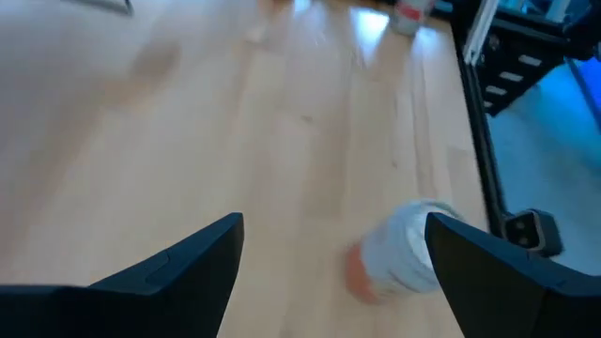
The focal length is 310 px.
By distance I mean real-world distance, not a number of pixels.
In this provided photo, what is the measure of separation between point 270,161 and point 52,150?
8.72 inches

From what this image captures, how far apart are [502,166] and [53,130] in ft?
5.853

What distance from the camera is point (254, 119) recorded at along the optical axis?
0.372 metres

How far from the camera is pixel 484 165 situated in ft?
1.354

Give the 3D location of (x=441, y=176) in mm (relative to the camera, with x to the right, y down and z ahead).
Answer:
(179, 5, 392)

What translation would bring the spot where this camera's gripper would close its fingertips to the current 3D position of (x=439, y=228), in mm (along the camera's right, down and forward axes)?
(32, -2, -16)

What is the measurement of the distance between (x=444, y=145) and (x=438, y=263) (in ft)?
1.193

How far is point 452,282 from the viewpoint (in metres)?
0.088

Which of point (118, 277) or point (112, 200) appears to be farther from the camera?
point (112, 200)

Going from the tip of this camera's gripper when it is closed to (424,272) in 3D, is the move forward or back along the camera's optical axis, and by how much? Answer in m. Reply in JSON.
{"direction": "forward", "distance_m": 0.090}

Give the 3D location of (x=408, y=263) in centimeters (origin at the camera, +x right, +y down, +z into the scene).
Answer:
(7.1, 6.1, 20.3)

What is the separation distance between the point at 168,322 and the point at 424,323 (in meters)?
0.303

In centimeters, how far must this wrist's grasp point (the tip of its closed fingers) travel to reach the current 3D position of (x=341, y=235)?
22.2

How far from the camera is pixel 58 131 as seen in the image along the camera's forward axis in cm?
31.4

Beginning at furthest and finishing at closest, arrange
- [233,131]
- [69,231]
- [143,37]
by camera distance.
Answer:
[143,37]
[233,131]
[69,231]

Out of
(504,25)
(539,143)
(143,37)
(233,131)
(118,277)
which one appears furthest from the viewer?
(539,143)

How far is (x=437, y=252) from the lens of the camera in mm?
95

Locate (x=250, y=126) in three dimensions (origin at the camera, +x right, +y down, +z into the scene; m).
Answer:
(-0.064, -0.056, 0.367)

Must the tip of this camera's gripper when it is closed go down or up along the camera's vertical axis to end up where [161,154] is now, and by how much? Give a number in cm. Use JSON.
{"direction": "up", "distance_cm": 3.8}

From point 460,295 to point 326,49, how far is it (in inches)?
17.26

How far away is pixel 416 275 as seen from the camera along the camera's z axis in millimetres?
203

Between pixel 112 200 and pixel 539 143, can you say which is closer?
pixel 112 200

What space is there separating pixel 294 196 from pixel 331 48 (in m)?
0.259

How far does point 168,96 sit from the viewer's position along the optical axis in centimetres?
36.3

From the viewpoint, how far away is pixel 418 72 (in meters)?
0.481

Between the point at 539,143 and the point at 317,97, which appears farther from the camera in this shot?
the point at 539,143

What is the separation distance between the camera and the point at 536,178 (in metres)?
1.560
